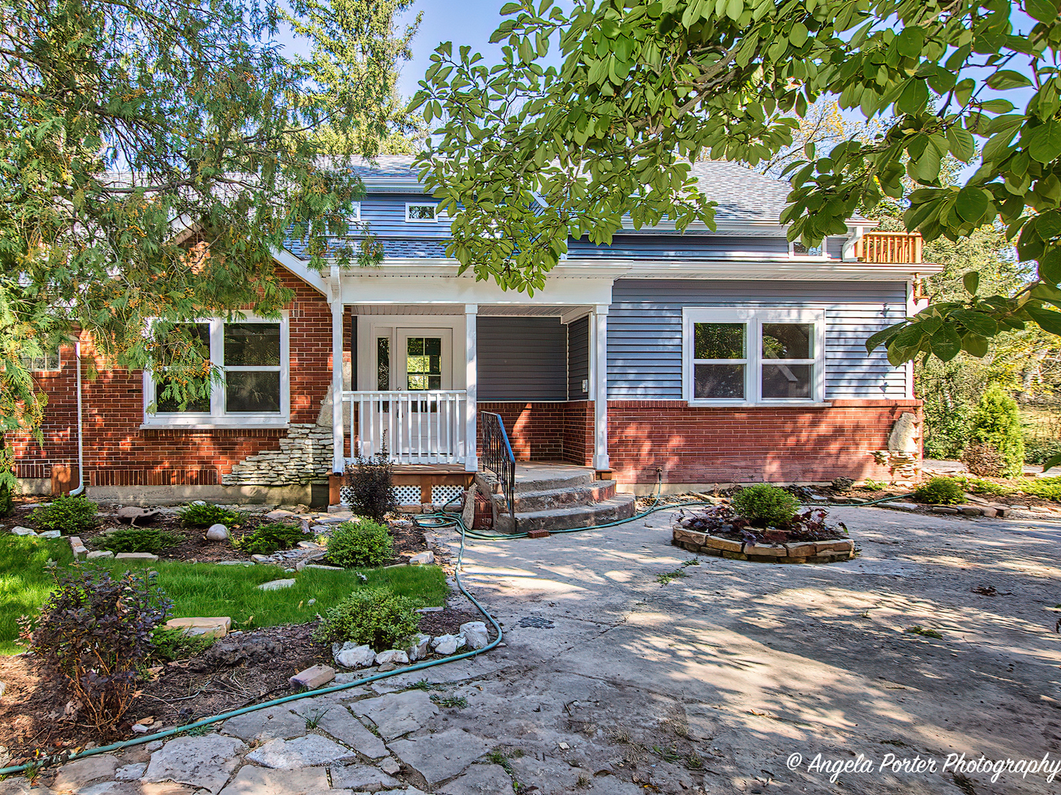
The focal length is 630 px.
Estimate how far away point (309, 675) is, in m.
3.348
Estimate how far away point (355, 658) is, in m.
3.592
